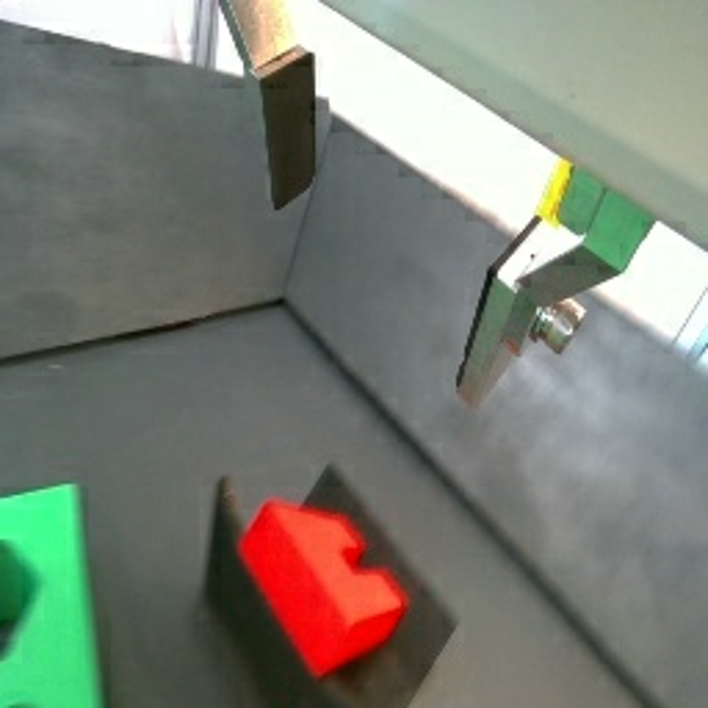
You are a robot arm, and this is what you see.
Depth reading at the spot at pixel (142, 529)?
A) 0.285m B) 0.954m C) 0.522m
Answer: A
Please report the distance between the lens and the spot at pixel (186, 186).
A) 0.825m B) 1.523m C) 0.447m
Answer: C
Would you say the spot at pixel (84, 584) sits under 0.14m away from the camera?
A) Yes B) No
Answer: B
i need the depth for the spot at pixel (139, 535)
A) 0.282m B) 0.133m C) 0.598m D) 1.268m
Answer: A
